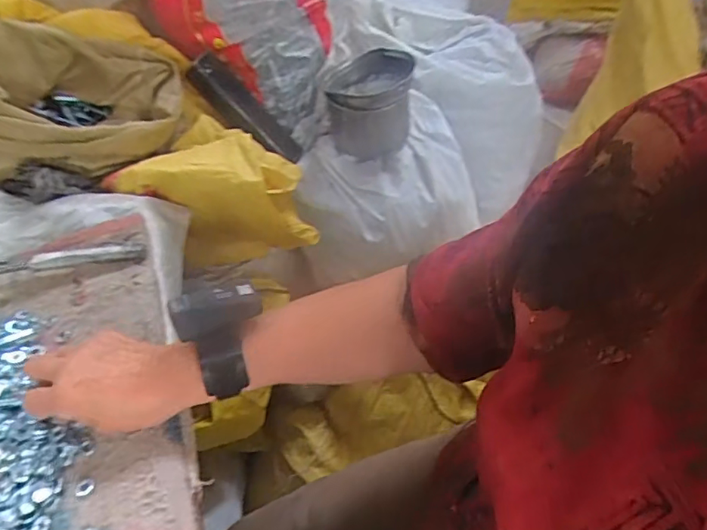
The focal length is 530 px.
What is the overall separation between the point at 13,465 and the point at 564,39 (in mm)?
1729

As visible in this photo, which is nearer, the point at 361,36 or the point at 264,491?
the point at 264,491

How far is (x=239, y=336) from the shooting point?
42.6 cm

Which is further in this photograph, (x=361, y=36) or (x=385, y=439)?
(x=361, y=36)

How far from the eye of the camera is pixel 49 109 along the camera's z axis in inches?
29.61

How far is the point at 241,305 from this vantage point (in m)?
0.422

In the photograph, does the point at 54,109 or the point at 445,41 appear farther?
the point at 445,41

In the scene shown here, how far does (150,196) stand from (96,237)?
83mm

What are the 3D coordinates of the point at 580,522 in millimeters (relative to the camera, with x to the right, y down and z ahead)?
(105, 120, 249)

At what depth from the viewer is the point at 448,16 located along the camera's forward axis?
1.205m

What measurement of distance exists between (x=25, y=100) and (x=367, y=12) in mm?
696

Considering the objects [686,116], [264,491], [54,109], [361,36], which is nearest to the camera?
[686,116]

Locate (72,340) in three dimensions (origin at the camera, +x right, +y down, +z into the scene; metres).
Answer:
(-0.273, 0.073, 0.506)

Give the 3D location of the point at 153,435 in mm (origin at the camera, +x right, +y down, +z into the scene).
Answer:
(-165, 141, 432)

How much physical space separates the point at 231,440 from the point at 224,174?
1.251ft

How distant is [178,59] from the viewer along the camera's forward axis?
0.900m

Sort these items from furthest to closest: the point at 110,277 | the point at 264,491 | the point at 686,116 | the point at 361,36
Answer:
1. the point at 361,36
2. the point at 264,491
3. the point at 110,277
4. the point at 686,116

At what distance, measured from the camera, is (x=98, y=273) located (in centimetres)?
55.6

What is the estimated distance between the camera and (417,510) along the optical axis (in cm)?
51.6

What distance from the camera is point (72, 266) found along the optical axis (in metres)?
0.556

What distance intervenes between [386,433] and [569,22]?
4.592ft

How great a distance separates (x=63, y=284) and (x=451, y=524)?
0.448 meters

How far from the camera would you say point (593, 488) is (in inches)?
9.68
